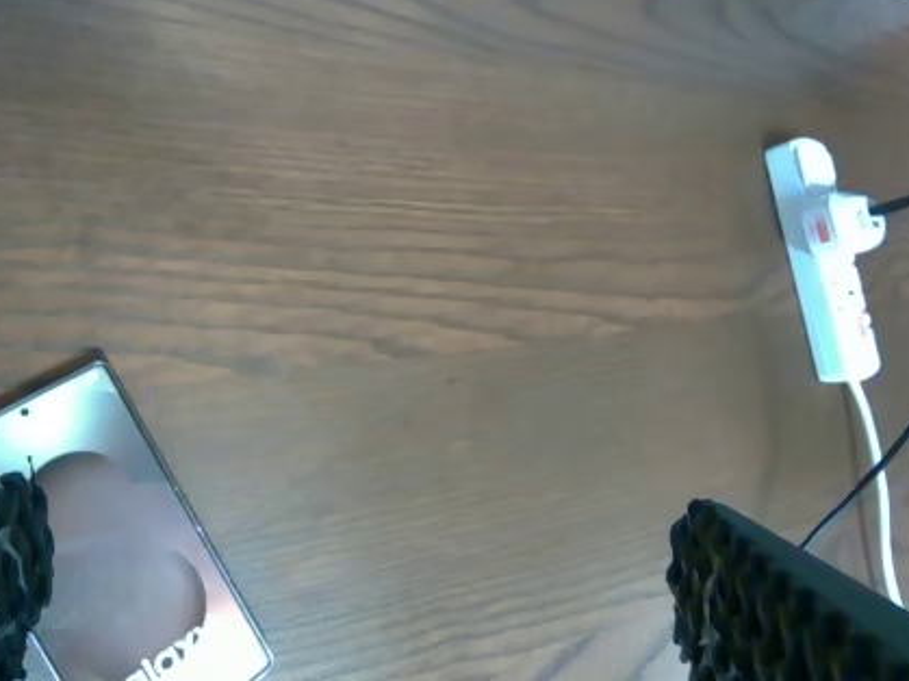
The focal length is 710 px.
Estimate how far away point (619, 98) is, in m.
0.535
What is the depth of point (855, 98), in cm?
70.6
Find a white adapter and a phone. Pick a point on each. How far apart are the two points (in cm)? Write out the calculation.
White adapter: at (834, 228), depth ≈ 55.0 cm
Phone: at (144, 617), depth ≈ 30.6 cm
Gap in the image plane ≈ 50.0 cm
Depth gap = 55.0 - 30.6 = 24.4 cm
Straight-line distance = √(gap in the image plane² + depth gap²) = √(50.0² + 24.4²) = 55.6 cm
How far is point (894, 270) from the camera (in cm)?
67.6
